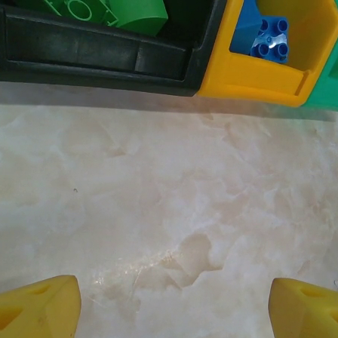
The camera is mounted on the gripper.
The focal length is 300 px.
required lateral move for the black bin at pixel [87, 53]: Left
the black bin at pixel [87, 53] offset from the fingertips along pointing direction: 8.0cm
